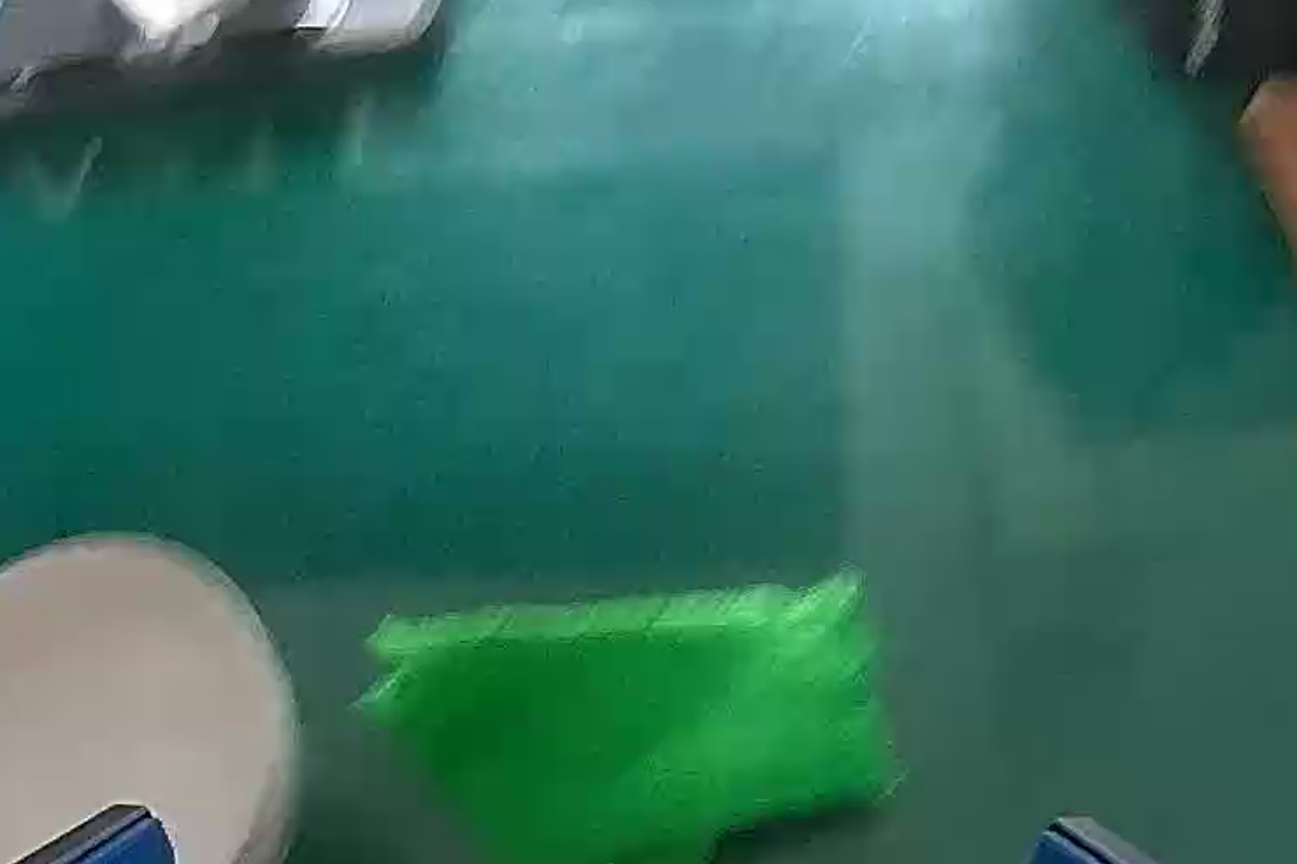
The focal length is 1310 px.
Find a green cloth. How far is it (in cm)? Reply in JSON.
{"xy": [609, 736], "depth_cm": 28.9}
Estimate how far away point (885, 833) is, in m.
0.280
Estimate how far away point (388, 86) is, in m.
0.449
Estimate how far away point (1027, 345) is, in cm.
34.5
